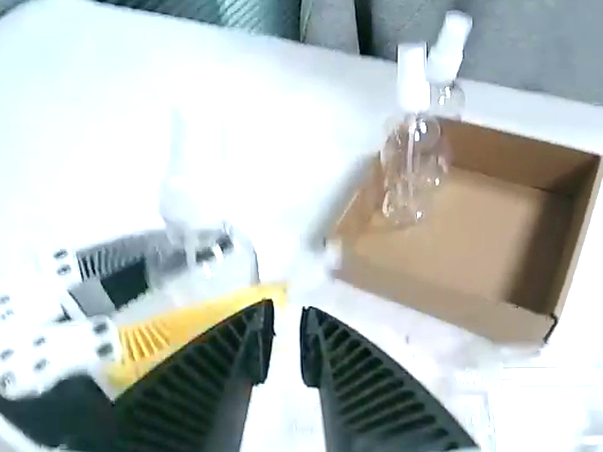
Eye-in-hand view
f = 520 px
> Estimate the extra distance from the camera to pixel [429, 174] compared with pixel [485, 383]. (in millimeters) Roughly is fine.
~70 millimeters
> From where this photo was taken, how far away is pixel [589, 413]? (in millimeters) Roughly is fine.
~317 millimeters
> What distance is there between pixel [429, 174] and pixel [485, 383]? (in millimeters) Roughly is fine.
~160 millimeters
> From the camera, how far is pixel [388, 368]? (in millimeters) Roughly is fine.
~106 millimeters
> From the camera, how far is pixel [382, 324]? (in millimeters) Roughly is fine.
~368 millimeters
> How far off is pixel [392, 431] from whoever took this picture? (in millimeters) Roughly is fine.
~88 millimeters
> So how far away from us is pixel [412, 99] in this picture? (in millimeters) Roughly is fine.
~324 millimeters
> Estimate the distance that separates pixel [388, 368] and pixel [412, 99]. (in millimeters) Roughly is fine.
~249 millimeters
